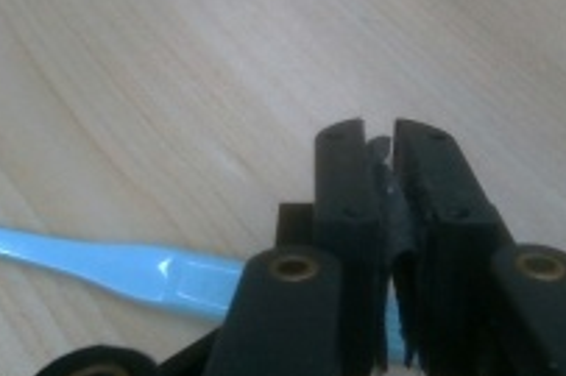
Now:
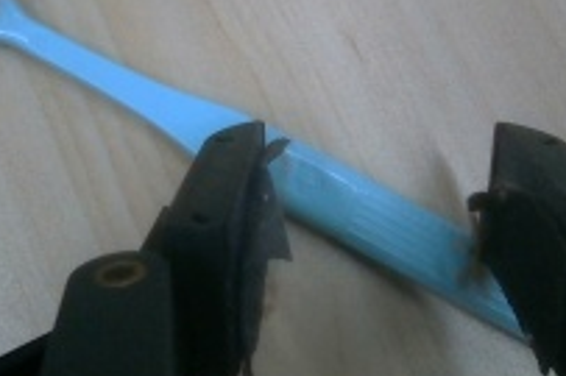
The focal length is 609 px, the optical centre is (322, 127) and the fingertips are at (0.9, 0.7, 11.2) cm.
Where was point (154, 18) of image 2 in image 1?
[67, 186]
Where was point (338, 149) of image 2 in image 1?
[246, 250]
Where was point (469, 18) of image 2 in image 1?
[333, 104]
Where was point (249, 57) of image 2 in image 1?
[153, 194]
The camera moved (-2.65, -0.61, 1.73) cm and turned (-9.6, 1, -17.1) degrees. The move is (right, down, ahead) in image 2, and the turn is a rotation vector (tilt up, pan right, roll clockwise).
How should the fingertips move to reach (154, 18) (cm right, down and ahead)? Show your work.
Same point in image 1: (67, 186)
Lens distortion: small
Corrected for the turn = (67, 186) rotated by (9.6, -1, 17.1) degrees = (61, 5)
Disparity in x = 61 - 154 = -93 px
Pixels from centre = 61 - 322 = -261 px
Depth = (focal length · move right - pixels from centre · move ahead) / disparity = (609 · (-2.65) - (-261) · 1.73) / (-93) = (-1613.85 - (-451.53)) / (-93) = -1162.32 / (-93) = 12.5 cm
Right of the camera = (x - centre x) · depth / focal length = (154 - 322) · 12.5 / 609 = -3.4 cm
Down from the camera = (y - centre y) · depth / focal length = (18 - 127) · 12.5 / 609 = -2.2 cm
Offset = (right, down, depth) - fingertips = (-3.4, -2.2, 12.5) - (0.9, 0.7, 11.2) = (-4.3, -2.9, 1.3) cm
Between the fingers? no
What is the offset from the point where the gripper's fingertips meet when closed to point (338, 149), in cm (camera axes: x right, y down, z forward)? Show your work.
Same point in image 1: (246, 250)
Lens distortion: small
Corrected for the turn = (246, 250) rotated by (9.6, -1, 17.1) degrees = (219, 119)
Disparity in x = 219 - 338 = -119 px
Pixels from centre = 219 - 322 = -103 px
Depth = (focal length · move right - pixels from centre · move ahead) / disparity = (609 · (-2.65) - (-103) · 1.73) / (-119) = (-1613.85 - (-178.19)) / (-119) = -1435.66 / (-119) = 12.1 cm
Right of the camera = (x - centre x) · depth / focal length = (338 - 322) · 12.1 / 609 = 0.3 cm
Down from the camera = (y - centre y) · depth / focal length = (149 - 127) · 12.1 / 609 = 0.4 cm
Offset = (right, down, depth) - fingertips = (0.3, 0.4, 12.1) - (0.9, 0.7, 11.2) = (-0.6, -0.3, 0.9) cm
Between the fingers? maybe
